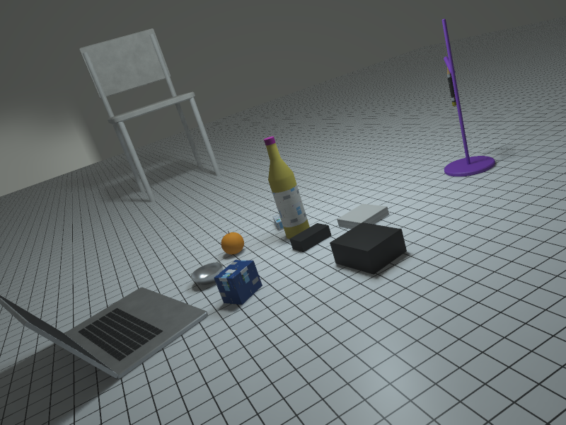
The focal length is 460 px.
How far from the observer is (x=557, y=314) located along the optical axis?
2.407 feet

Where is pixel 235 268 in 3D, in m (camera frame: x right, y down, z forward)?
(-0.112, 0.134, 1.095)

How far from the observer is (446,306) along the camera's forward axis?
83.8 cm

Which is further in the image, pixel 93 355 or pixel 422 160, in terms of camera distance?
pixel 422 160

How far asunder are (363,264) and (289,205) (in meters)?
0.35

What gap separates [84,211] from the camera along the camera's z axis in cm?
271.2

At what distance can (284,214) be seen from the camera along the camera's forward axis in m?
1.33

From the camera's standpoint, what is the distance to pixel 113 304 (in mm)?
1271

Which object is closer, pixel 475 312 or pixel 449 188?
pixel 475 312

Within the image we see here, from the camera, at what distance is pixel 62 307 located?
54.82 inches

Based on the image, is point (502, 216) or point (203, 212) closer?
point (502, 216)

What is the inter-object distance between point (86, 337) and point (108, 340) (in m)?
0.09

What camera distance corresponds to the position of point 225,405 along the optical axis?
76.7 centimetres

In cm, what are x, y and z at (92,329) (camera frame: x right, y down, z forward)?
(-48.3, 29.5, 116.2)

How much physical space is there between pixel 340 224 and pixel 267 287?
12.97 inches

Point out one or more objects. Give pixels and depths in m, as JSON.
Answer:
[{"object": "box", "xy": [363, 215], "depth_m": 1.292}, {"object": "laptop", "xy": [119, 330], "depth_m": 1.109}, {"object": "block", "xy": [310, 237], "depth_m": 1.251}, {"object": "bottle", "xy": [285, 193], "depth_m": 1.301}]

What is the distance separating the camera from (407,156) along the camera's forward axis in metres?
1.78

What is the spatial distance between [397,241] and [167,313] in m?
0.58
